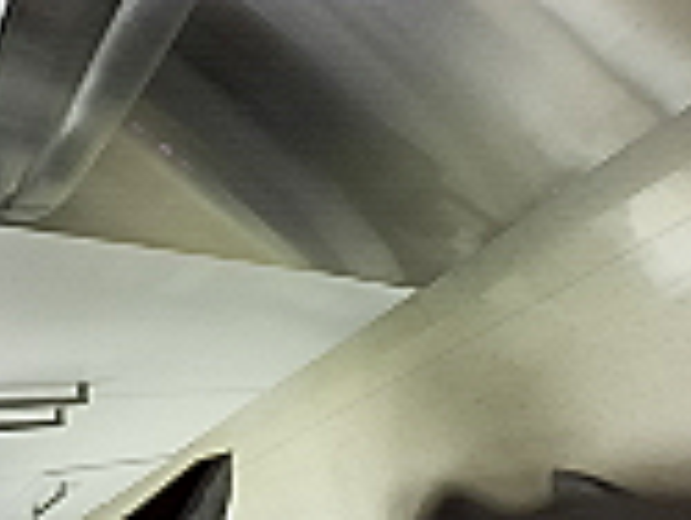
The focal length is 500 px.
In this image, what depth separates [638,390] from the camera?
2.553 ft

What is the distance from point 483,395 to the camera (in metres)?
0.919

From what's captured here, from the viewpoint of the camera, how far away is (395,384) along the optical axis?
104.5 centimetres

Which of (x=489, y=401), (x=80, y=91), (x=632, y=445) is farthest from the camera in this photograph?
(x=489, y=401)

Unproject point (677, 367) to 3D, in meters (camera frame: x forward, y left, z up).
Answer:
(0.752, -0.477, -0.156)

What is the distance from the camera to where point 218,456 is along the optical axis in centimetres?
12.5

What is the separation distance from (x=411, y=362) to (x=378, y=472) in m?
0.243

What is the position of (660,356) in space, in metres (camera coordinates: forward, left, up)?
(0.766, -0.462, -0.143)

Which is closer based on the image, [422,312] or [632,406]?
[632,406]

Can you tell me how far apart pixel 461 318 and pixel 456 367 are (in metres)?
0.095

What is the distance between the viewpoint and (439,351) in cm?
99.0

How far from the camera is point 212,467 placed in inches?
4.29

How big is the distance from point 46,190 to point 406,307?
2.582ft

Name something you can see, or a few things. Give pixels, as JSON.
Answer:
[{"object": "bar handle", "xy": [85, 118]}]

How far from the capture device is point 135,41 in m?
0.273

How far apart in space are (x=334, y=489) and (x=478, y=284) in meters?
0.564

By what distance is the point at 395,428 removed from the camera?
1.029m

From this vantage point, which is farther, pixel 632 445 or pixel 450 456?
pixel 450 456
